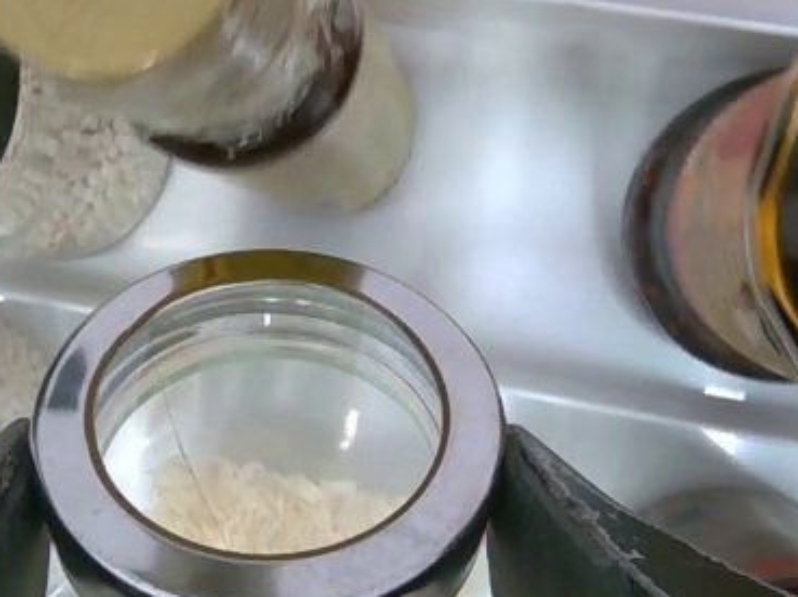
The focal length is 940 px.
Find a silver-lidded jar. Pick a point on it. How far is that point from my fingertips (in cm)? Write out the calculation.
Where the fingertips would meet: pixel (280, 445), depth ~ 14.9 cm
Silver-lidded jar: pixel (269, 418), depth ~ 15.1 cm
Ahead = object depth - fingertip depth = 15.1 - 14.9 = 0.2 cm
Right of the fingertips ~ -0.2 cm
Down from the fingertips ~ -0.4 cm
Total distance = sqrt(ahead**2 + right**2 + down**2) = sqrt(0.2**2 + (-0.2)**2 + (-0.4)**2) = 0.5 cm
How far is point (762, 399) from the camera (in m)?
0.220
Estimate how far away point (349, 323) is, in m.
0.148
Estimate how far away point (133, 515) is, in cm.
11.5
